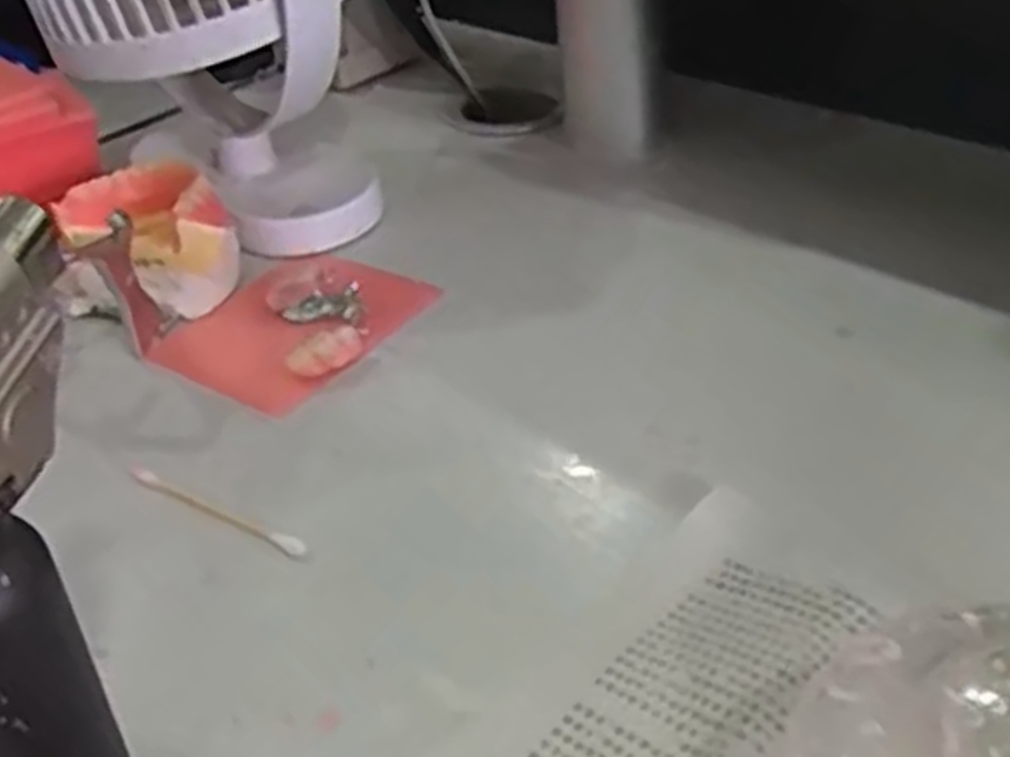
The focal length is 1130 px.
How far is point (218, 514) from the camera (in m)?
0.343
